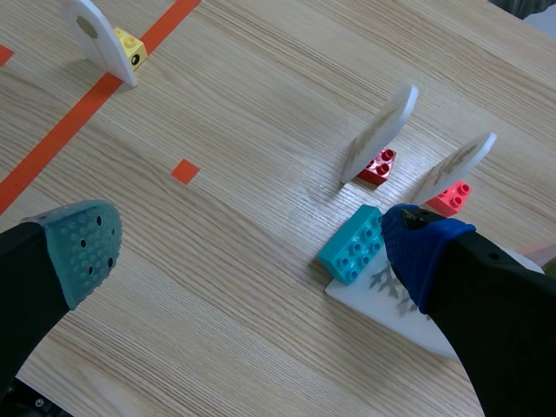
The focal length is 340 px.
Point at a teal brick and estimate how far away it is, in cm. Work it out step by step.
Location: (348, 252)
Endpoints: (330, 274), (380, 214)
Span in pixels = √((380 − 330)² + (274 − 214)²) = 78 px
Actual span ≈ 6.7 cm
Distance from the camera = focal length × actual span ÷ span in pixels = 340 × 6.7 ÷ 78 = 29.2 cm
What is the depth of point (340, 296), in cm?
28.9
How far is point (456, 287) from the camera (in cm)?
8.2
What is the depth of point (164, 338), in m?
0.280
